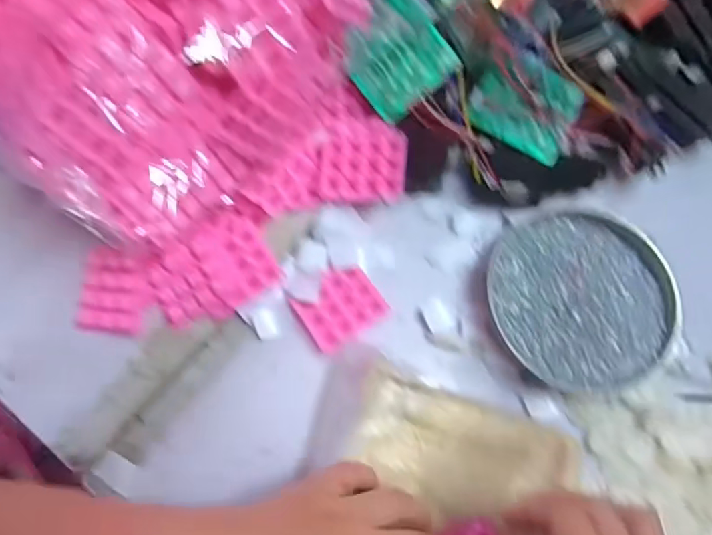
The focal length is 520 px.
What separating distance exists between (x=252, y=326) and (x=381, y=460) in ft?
0.417

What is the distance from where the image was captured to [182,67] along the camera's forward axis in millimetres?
307

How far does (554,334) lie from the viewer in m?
0.408

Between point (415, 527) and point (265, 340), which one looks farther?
point (265, 340)

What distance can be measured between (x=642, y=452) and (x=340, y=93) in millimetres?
341

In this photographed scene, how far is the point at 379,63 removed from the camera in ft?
1.342

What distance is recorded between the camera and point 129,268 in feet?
1.139

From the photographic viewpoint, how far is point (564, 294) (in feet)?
1.372

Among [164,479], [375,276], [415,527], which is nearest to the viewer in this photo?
[415,527]

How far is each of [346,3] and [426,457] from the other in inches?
11.15

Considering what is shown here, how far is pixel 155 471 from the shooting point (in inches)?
12.99

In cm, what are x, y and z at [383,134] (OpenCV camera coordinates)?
(1.8, -9.8, 40.9)

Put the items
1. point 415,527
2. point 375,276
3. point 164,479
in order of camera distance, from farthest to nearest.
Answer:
1. point 375,276
2. point 164,479
3. point 415,527

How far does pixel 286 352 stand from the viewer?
1.219 ft

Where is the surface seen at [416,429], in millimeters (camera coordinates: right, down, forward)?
(38, 108, 350)

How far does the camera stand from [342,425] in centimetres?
34.6

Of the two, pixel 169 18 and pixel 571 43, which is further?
pixel 571 43

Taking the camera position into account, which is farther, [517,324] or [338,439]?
[517,324]

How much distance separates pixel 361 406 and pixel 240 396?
0.087m

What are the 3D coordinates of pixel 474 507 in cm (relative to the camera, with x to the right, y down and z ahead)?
(7.6, 15.8, 34.8)

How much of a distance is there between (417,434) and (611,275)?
7.67 inches

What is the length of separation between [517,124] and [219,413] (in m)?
0.306

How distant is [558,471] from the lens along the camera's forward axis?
356mm
